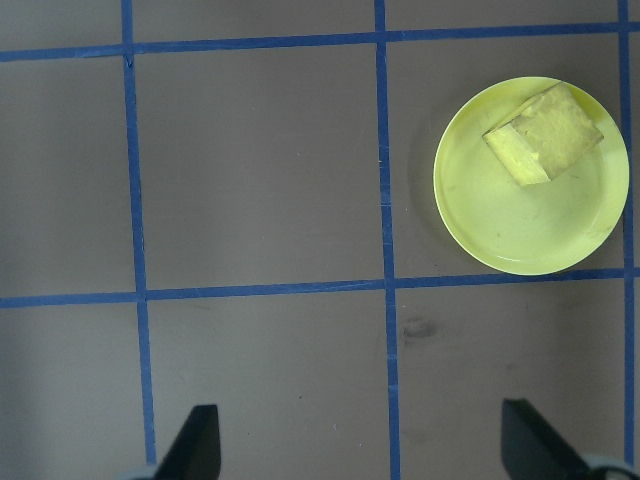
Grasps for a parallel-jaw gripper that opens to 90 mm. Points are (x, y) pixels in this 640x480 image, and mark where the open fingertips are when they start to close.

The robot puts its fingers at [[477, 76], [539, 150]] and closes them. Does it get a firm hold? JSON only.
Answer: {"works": false, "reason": "finger_hits_object"}

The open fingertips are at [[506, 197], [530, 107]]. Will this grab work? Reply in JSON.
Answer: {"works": false, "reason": "finger_hits_object"}

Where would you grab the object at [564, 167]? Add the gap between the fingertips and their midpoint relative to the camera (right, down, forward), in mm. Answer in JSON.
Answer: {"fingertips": [[509, 98], [571, 172]], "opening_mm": 89, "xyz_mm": [198, -95, 423]}

